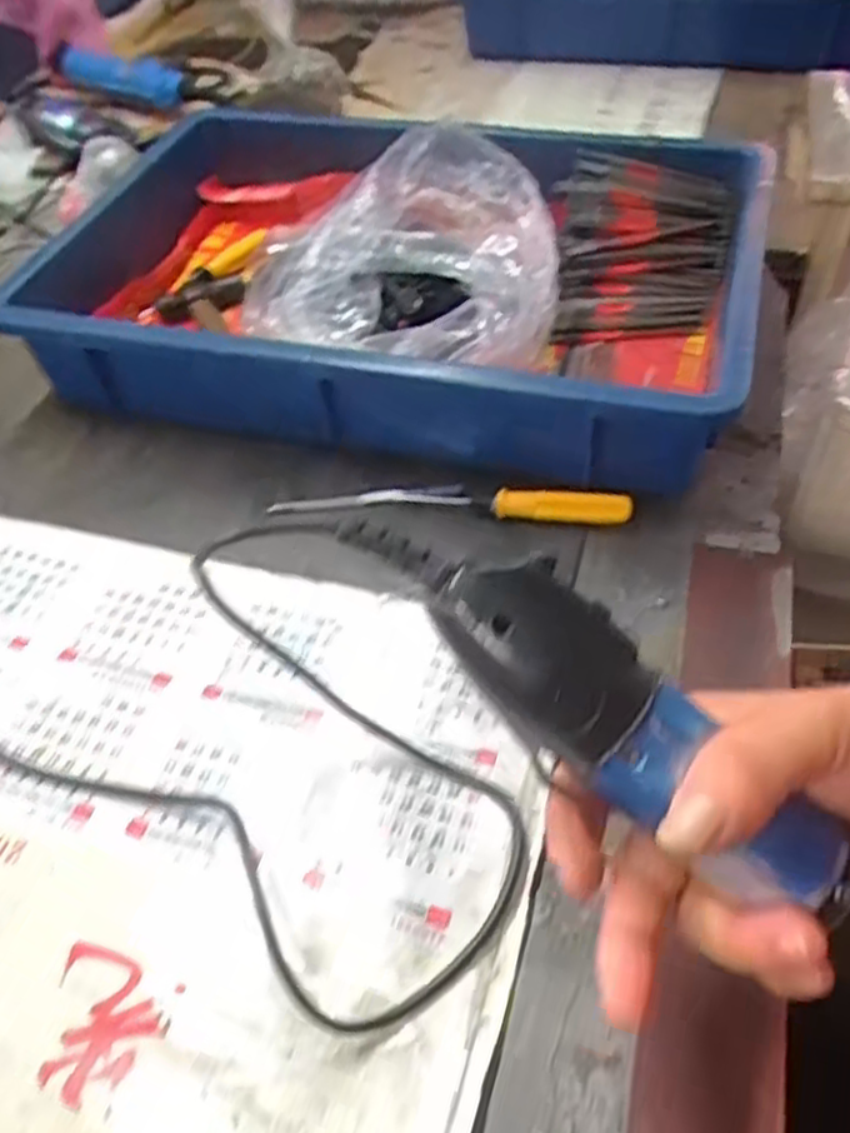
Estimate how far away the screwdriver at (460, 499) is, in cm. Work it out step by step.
Edge pixels: (272, 504), (633, 517)
Actual span across the line of sight ≈ 19.6 cm
Span in pixels = √((633 − 272)² + (517 − 504)²) = 361 px
Focal length ≈ 870 px
Depth = focal length × actual span / span in pixels = 870 × 19.6 / 361 = 47.2 cm
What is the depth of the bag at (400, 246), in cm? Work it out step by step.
Edge pixels: (245, 291), (558, 291)
Actual span across the line of sight ≈ 19.4 cm
Span in pixels = 558 − 245 = 313 px
Depth = focal length × actual span / span in pixels = 870 × 19.4 / 313 = 53.9 cm
